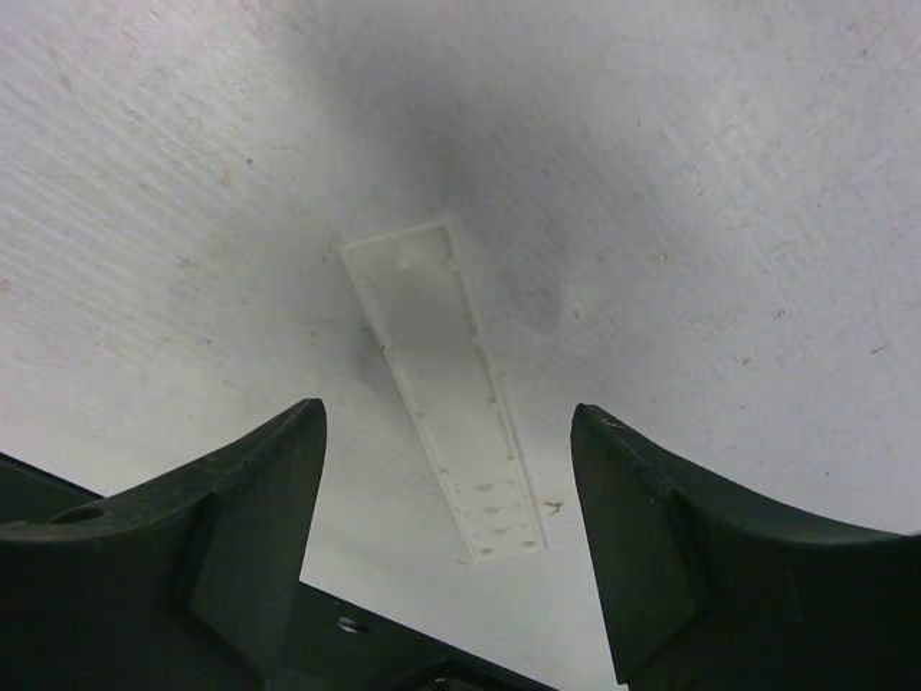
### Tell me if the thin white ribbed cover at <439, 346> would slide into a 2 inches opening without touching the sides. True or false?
true

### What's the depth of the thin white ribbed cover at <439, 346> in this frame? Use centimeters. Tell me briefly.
The thin white ribbed cover at <439, 346> appears at a camera distance of 16.4 centimeters.

